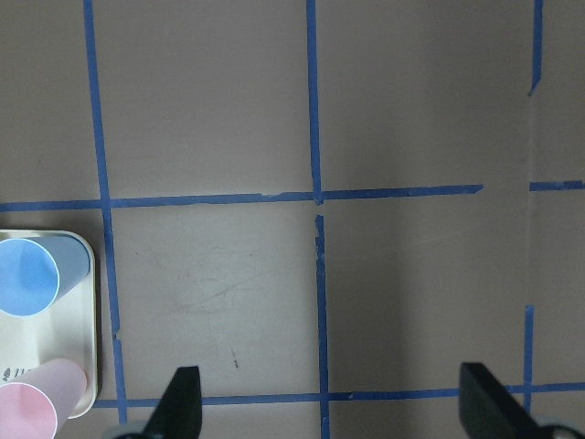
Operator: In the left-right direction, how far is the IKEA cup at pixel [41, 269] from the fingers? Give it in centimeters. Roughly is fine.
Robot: left 30 centimetres
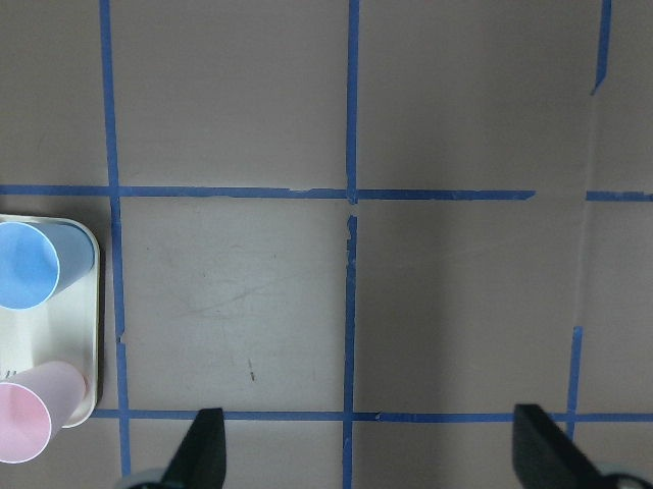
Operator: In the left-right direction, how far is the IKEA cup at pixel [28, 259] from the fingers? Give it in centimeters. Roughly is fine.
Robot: left 29 centimetres
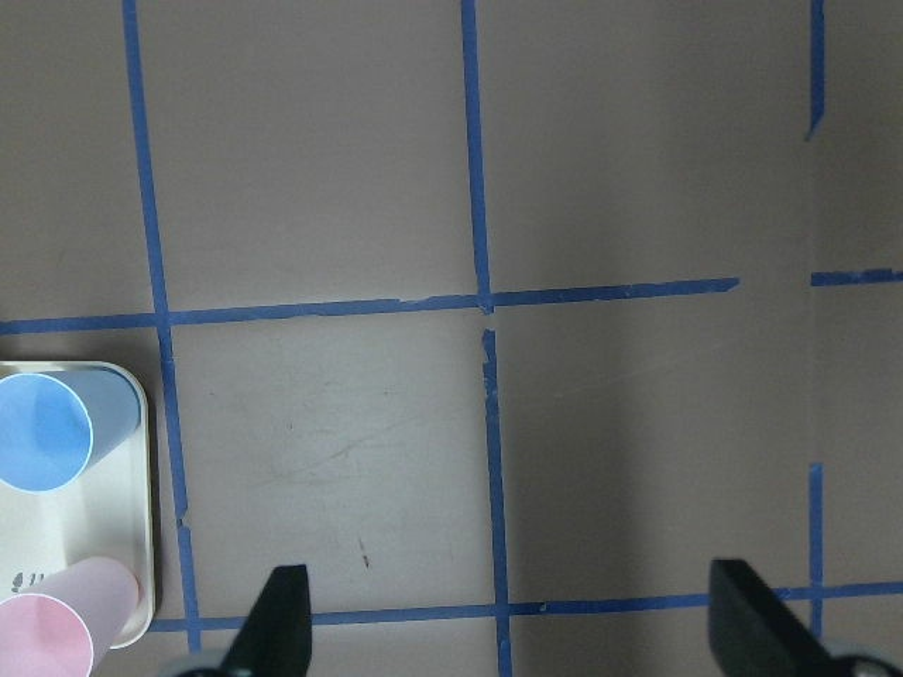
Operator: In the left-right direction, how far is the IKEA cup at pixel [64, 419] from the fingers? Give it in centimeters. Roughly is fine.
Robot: left 30 centimetres
